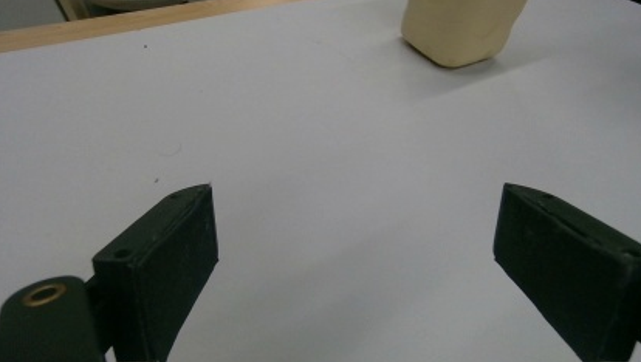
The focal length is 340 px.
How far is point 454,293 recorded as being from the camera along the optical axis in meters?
0.170

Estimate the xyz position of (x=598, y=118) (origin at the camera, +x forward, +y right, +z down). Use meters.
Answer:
(0.274, 0.228, -0.052)

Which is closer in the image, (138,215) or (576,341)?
(576,341)

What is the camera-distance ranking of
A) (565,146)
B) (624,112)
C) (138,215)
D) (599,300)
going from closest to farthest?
(599,300) → (138,215) → (565,146) → (624,112)

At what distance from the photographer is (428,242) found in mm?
189

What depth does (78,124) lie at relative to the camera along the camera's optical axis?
237mm

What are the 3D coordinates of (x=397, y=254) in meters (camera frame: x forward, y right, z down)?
(0.183, 0.042, 0.040)

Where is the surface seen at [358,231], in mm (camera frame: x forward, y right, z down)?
(191, 22, 29)

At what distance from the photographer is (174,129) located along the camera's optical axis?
0.785 feet

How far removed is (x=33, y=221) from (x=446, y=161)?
254 mm

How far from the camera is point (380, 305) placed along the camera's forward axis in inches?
6.45

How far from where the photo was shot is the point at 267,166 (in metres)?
0.220

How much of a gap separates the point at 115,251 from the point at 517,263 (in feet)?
0.307

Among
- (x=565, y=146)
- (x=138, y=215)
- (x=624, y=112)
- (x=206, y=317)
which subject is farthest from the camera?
(x=624, y=112)

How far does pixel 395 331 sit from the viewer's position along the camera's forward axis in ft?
0.513

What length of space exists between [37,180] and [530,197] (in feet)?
0.837

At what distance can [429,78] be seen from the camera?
0.300 m

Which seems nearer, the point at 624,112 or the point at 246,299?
the point at 246,299

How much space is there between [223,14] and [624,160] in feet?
1.270

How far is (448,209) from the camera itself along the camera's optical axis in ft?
0.673

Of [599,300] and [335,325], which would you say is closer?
[599,300]

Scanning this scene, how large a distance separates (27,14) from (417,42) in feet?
4.339

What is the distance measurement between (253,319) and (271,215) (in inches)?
2.33
